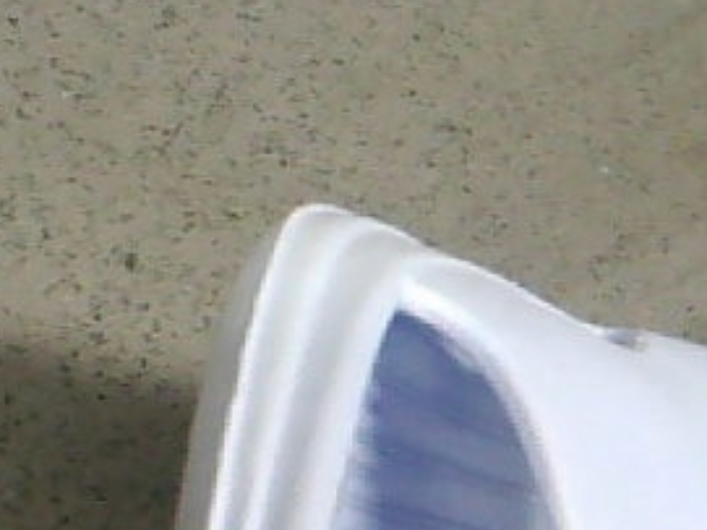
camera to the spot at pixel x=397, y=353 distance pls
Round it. Approx. 14 cm.
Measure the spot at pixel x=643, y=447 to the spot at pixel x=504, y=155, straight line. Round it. Approx. 30 cm.
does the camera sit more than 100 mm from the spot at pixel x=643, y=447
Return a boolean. True
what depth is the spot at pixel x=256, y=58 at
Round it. Approx. 37 cm.
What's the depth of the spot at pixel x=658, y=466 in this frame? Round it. Approx. 14 cm.
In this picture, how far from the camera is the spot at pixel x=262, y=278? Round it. Approx. 13 cm.
